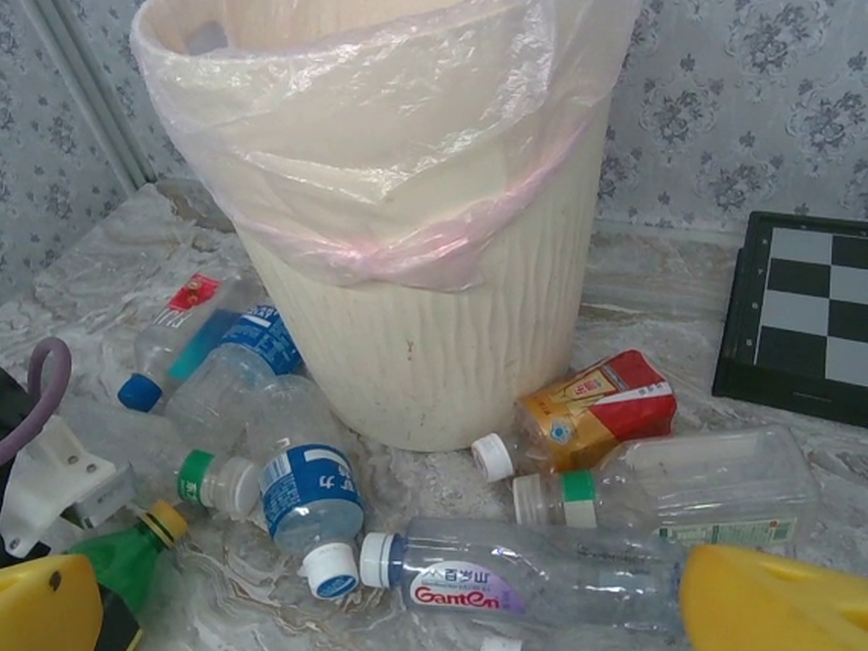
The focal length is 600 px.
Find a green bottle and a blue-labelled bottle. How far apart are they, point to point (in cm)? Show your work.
Green bottle: at (123, 558), depth ≈ 38.5 cm
Blue-labelled bottle: at (312, 505), depth ≈ 36.5 cm
Difference in the image plane ≈ 13.2 cm
Depth difference = 38.5 − 36.5 = 2.0 cm
Distance = √(difference in the image plane² + depth difference²) = √(13.2² + 2.0²) = 13.4 cm
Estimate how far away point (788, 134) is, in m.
0.496
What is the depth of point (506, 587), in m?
0.320
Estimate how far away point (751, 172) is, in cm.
53.0
